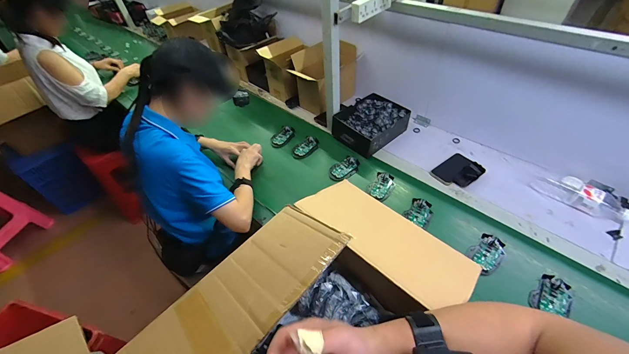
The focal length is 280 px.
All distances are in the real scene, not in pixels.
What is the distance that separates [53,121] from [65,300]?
1.07 meters

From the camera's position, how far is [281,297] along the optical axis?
0.40 meters

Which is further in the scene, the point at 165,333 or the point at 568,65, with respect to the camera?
the point at 568,65

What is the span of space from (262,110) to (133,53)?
1142 mm

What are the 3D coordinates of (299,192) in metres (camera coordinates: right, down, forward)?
(-0.048, 0.051, 0.918)

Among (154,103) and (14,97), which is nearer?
(154,103)

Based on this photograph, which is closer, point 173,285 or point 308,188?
point 308,188

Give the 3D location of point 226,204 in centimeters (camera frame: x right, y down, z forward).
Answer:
(-23.2, 7.2, 74.0)

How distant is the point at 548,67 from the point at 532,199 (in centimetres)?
36.8

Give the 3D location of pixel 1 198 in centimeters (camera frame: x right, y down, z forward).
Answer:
(-176.8, 12.4, 158.5)

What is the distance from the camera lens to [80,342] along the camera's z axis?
75.4cm

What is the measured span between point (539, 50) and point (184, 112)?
95.1 cm

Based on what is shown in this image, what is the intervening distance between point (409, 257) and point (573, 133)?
0.73 meters

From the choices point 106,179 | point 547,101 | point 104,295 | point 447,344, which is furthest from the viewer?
point 104,295

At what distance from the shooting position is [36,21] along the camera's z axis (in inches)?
44.89

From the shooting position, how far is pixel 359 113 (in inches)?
42.53

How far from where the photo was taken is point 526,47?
0.75m

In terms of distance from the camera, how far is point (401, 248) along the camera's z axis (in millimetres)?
528

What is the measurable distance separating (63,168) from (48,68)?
2.654 feet

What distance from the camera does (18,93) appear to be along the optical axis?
145.9 cm

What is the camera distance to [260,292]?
0.42 m

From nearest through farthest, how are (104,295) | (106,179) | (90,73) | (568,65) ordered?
(568,65), (90,73), (106,179), (104,295)

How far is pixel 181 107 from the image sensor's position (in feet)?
2.43
